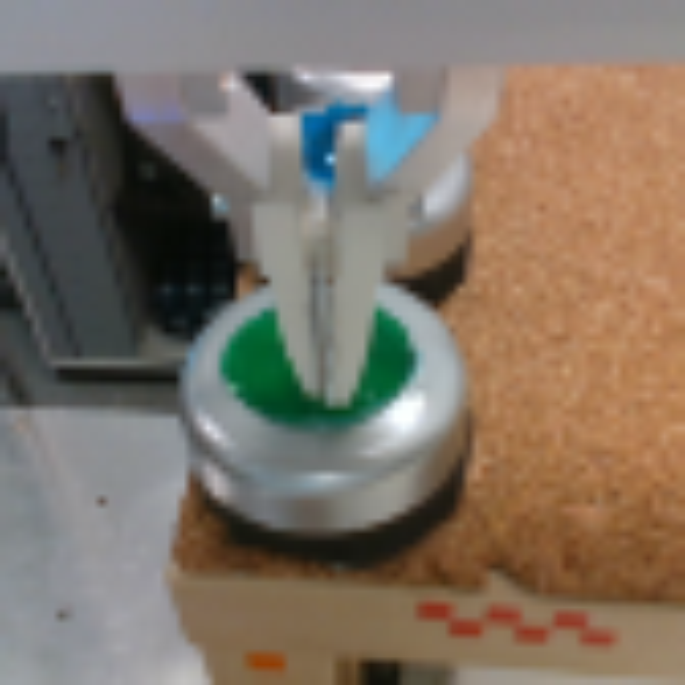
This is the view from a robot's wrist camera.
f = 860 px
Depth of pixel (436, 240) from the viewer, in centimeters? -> 24.2 cm
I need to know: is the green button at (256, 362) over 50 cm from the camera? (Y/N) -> N
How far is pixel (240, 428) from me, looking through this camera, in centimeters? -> 18.8 cm
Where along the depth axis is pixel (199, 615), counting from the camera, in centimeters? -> 21.7 cm
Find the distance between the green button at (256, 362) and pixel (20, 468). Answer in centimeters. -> 61.9 cm
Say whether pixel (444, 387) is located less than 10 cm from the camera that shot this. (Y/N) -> N
